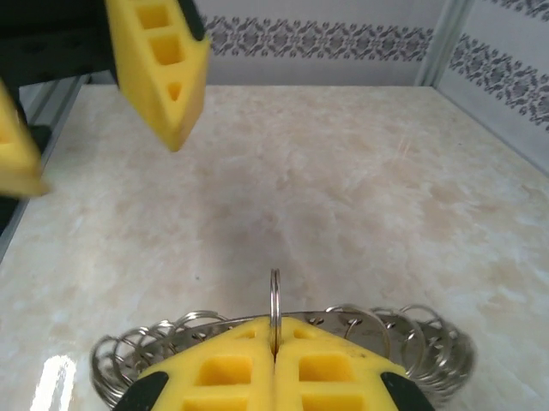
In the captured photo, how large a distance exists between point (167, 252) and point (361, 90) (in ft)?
1.756

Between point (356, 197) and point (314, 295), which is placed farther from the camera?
point (356, 197)

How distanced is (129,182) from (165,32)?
32.6 cm

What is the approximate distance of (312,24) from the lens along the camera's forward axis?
0.659 meters

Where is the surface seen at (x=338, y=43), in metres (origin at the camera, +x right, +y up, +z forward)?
(0.132, 0.344, 0.695)

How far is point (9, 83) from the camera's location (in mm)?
140

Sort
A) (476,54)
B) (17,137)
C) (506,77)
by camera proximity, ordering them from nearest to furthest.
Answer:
(17,137) → (506,77) → (476,54)

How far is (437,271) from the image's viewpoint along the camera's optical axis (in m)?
0.350

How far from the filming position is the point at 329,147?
0.511 metres

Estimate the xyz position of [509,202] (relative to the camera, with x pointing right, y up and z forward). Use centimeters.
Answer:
(31.7, 0.9, 45.1)

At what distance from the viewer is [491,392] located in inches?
10.39

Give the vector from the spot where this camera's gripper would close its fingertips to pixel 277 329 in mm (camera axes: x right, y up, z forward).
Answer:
(0, 6, -12)

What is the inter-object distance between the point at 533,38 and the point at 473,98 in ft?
0.458

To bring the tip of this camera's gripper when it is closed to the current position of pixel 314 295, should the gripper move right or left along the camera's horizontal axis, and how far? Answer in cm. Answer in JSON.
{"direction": "right", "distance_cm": 3.6}

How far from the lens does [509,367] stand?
0.280 metres

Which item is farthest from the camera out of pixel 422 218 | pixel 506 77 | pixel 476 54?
pixel 476 54

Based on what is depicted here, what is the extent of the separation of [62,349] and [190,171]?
242mm

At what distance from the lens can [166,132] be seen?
111mm

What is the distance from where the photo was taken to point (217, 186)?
0.418 meters

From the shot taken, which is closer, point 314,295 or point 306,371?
point 306,371

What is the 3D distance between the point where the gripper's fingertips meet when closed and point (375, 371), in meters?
0.035

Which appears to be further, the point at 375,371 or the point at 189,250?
the point at 189,250

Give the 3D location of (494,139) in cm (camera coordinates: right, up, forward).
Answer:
(38.3, 12.1, 58.2)

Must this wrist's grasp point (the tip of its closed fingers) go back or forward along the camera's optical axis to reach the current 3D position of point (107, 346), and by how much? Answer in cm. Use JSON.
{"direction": "forward", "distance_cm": 16.6}

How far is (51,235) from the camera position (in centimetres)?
33.5

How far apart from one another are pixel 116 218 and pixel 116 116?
0.231m

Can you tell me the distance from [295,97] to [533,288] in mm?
469
